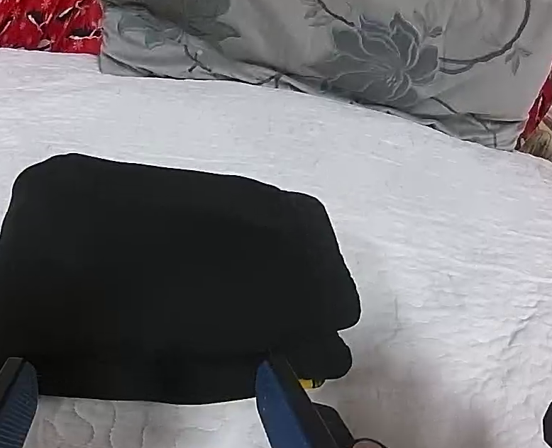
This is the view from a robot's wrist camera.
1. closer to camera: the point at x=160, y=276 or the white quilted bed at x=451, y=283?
The point at x=160, y=276.
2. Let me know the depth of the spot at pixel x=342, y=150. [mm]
~445 mm.
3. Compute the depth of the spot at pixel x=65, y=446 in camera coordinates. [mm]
~177 mm.
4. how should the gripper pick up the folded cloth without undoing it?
Pinch all layers together, lift slowly
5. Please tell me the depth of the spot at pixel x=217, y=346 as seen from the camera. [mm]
~194 mm.
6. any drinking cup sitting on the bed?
No, none visible
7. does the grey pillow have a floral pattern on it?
Yes, flowers and stems
